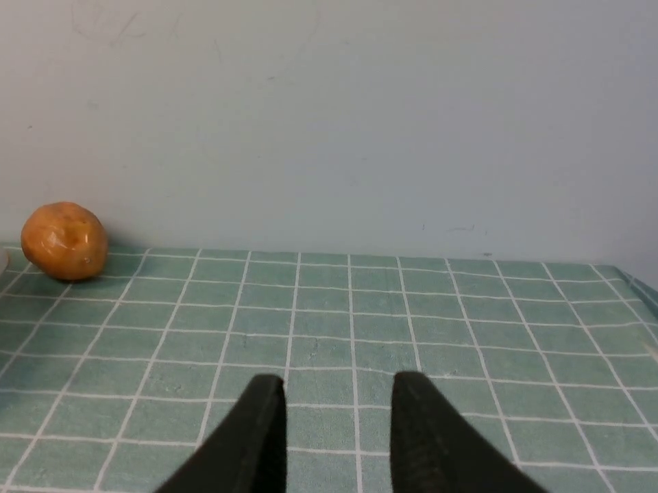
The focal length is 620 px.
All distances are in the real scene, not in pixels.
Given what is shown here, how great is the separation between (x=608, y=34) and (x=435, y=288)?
0.227 metres

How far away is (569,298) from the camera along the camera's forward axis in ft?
1.681

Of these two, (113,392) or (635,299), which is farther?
(635,299)

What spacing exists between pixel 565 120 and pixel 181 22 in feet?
0.991

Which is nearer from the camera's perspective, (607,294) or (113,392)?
(113,392)

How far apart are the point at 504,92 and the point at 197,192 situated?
0.261 m

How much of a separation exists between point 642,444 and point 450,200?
0.785ft

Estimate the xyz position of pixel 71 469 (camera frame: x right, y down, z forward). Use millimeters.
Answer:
(-134, 117, 320)

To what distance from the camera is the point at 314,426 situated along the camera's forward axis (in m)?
0.360

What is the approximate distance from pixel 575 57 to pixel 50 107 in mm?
403

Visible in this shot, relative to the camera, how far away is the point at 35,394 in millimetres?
371

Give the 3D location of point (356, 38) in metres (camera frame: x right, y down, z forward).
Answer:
(0.020, -0.153, 0.459)

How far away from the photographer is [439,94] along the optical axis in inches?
18.97

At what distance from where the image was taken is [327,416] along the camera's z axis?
0.368m

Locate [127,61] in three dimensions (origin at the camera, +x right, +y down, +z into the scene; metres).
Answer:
(-0.152, -0.140, 0.467)

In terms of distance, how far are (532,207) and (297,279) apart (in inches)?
8.29

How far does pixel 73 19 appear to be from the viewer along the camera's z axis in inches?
17.77

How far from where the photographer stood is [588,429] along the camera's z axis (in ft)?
1.231

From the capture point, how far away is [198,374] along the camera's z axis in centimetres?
39.7

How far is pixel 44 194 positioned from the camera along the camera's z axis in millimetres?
527
